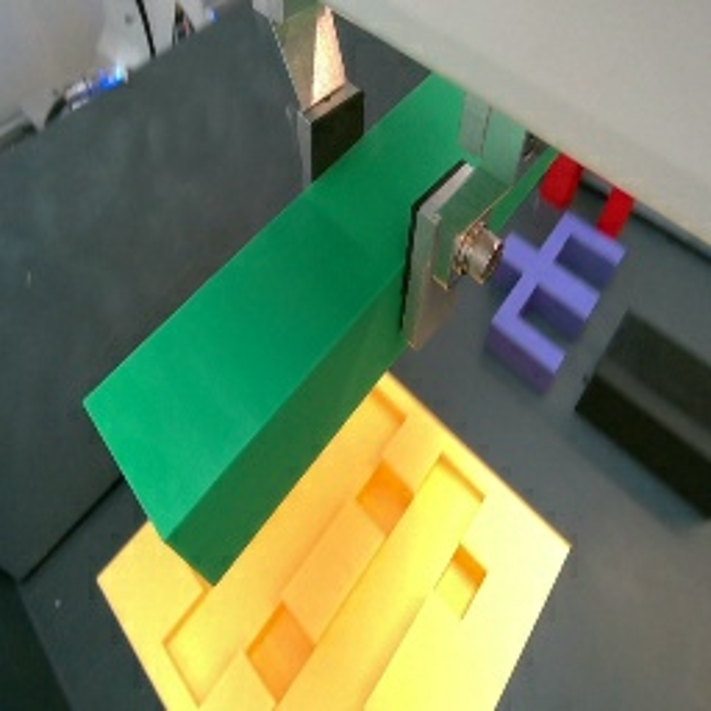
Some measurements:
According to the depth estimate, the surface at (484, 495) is 31.5 centimeters from the camera.
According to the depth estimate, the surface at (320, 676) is 27.4 centimeters from the camera.
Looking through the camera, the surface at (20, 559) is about 33.9 centimeters away.
